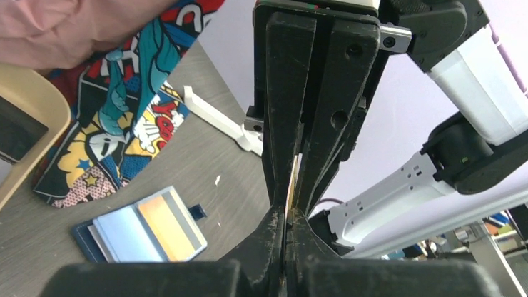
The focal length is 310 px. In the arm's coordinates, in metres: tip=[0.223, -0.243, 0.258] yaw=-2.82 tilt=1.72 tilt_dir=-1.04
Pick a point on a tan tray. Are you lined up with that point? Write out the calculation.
Tan tray: pixel (18, 83)
Where the gripper would land if it went straight down: below the image
Gap right in the image ~ -0.155 m
Gap up in the image ~ 0.181 m
Image right, in the arm's axes = (cos(yaw), sin(yaw)) = (cos(-2.82), sin(-2.82)) = (-0.949, -0.316)
Image up, in the arm's axes = (-sin(yaw), cos(yaw)) = (0.316, -0.949)
Move = gap right * image right + gap up * image up = -0.155 * (-0.949, -0.316) + 0.181 * (0.316, -0.949) = (0.204, -0.123) m
Target = tip + move = (0.223, -0.243) + (0.204, -0.123) = (0.427, -0.366) m
Length of the move = sqrt(0.204**2 + (-0.123)**2) = 0.238 m
Lined up (within 0.02 m)? 0.238 >= 0.02, so no
